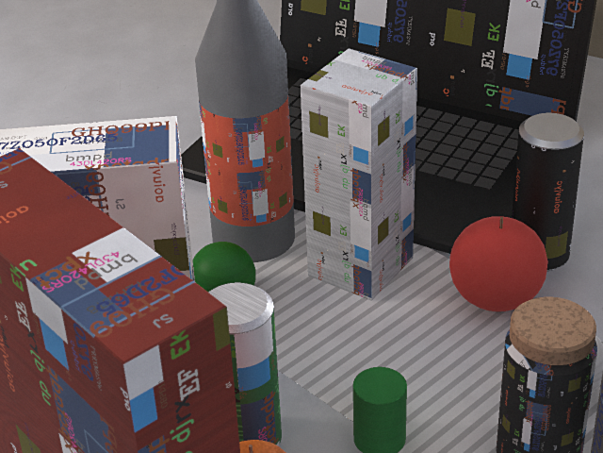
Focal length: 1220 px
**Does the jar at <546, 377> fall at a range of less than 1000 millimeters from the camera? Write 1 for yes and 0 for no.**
1

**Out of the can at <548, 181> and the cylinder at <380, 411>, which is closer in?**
cylinder

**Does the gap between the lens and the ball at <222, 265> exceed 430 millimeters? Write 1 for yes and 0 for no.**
1

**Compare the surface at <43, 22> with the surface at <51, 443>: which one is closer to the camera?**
surface at <51, 443>

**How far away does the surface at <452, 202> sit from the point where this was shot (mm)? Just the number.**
1138

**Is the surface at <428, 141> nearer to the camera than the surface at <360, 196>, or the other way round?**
surface at <360, 196>

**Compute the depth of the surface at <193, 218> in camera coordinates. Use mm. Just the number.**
1152

